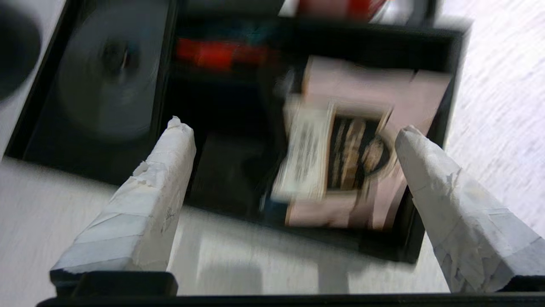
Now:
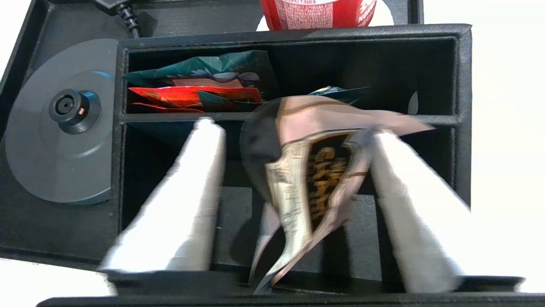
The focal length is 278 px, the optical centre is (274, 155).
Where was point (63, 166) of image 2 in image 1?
[106, 106]
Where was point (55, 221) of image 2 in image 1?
[96, 152]
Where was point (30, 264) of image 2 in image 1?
[74, 184]
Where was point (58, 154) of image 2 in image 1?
[102, 95]
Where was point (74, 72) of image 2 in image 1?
[119, 25]
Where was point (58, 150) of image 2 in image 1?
[102, 91]
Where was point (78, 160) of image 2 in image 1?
[119, 102]
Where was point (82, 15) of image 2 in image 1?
out of view
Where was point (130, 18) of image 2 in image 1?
out of view
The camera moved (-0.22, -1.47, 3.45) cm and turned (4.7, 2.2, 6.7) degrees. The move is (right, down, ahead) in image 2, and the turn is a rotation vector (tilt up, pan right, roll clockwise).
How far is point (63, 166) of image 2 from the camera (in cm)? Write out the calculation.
Match in image 1: (106, 106)
Lens distortion: small
With the camera's turn undone = (106, 106) rotated by (-4.7, -2.2, -6.7) degrees = (89, 149)
Shift in x = 89 - 63 = 26 px
Pixels from centre = 89 - 274 = -185 px
Depth = (focal length * move right - pixels from centre * move ahead) / shift = (278 * (-0.22) - (-185) * 3.45) / 26 = (-61.16 - (-638.25)) / 26 = 577.09 / 26 = 22.2 cm
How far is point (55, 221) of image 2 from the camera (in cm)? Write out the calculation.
Match in image 1: (96, 152)
Lens distortion: small
With the camera's turn undone = (96, 152) rotated by (-4.7, -2.2, -6.7) degrees = (82, 197)
Shift in x = 82 - 55 = 27 px
Pixels from centre = 82 - 274 = -192 px
Depth = (focal length * move right - pixels from centre * move ahead) / shift = (278 * (-0.22) - (-192) * 3.45) / 27 = (-61.16 - (-662.4)) / 27 = 601.24 / 27 = 22.3 cm
